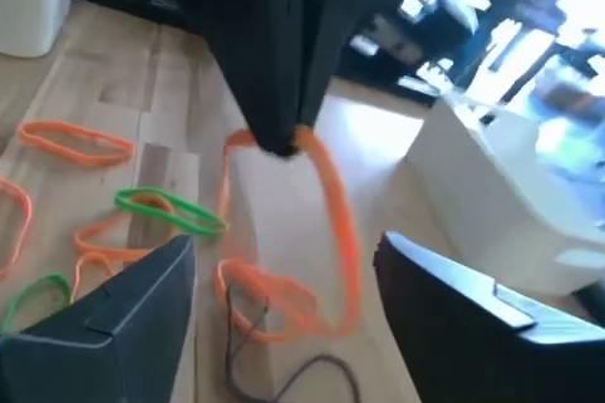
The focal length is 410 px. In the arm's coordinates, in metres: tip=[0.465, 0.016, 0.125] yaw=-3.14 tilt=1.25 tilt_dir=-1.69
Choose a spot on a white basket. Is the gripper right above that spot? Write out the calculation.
White basket: pixel (1, 16)
Spot straight below the gripper: below the picture
Gap right in the picture: about -0.184 m
Gap up in the picture: about 0.244 m
Picture right, in the arm's axes = (cos(yaw), sin(yaw)) = (cos(-3.14), sin(-3.14)) = (-1.000, -0.002)
Picture up, in the arm's axes = (-sin(yaw), cos(yaw)) = (0.002, -1.000)
Move = gap right * picture right + gap up * picture up = -0.184 * (-1.000, -0.002) + 0.244 * (0.002, -1.000) = (0.184, -0.244) m
Goal = tip + move = (0.465, 0.016) + (0.184, -0.244) = (0.649, -0.228) m
Length of the move = sqrt(0.184^2 + (-0.244)^2) = 0.306 m
Lined up (within 0.02 m)? 0.306 >= 0.02, so no
